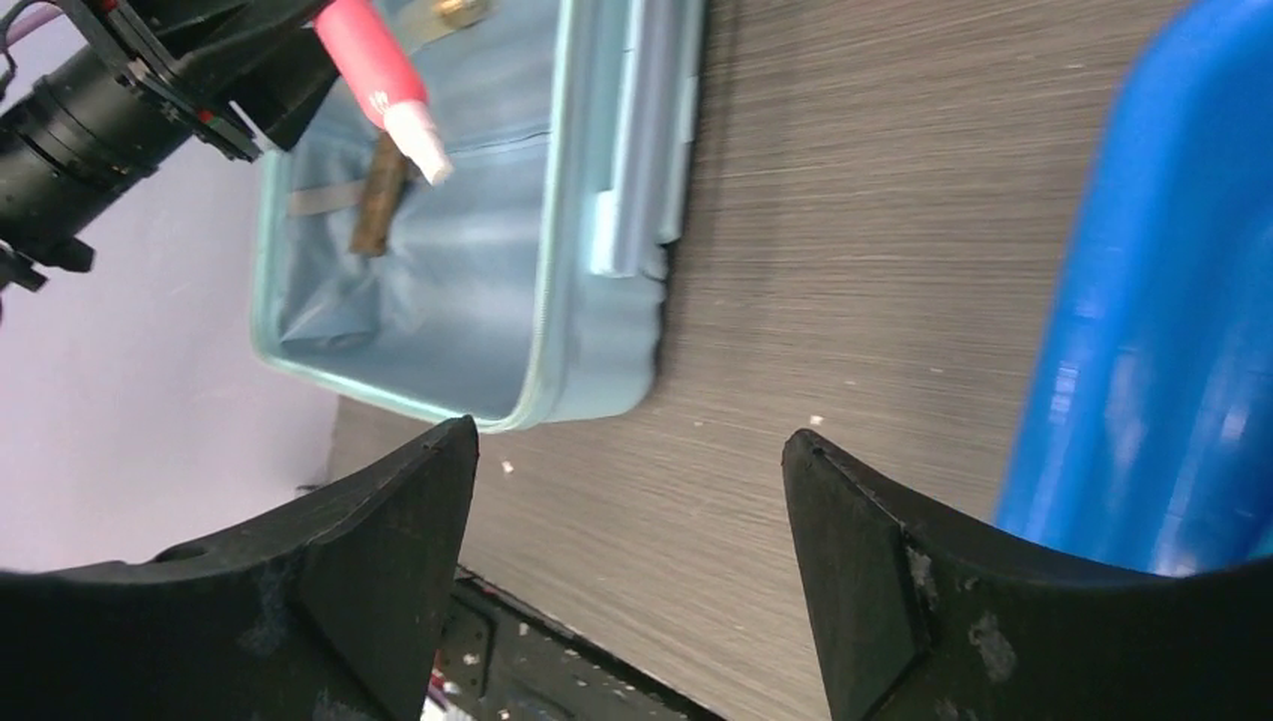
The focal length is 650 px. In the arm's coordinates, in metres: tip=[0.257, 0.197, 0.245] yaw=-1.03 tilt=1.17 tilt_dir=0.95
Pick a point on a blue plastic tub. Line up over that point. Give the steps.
Blue plastic tub: at (1138, 488)
Spot straight below the gripper: (952, 441)
Gap right in the picture ≈ 0.074 m
Gap up in the picture ≈ -0.019 m
Picture right, in the arm's axes = (cos(yaw), sin(yaw)) = (cos(-1.03), sin(-1.03)) = (0.515, -0.857)
Picture up, in the arm's axes = (-sin(yaw), cos(yaw)) = (0.857, 0.515)
Move = gap right · picture right + gap up · picture up = 0.074 · (0.515, -0.857) + (-0.019) · (0.857, 0.515) = (0.022, -0.073) m
New position = tip + move = (0.257, 0.197) + (0.022, -0.073) = (0.279, 0.124) m
Distance to move = √(0.022² + (-0.073)²) = 0.076 m
Lined up already (within 0.02 m)? 0.076 ≥ 0.02, so no
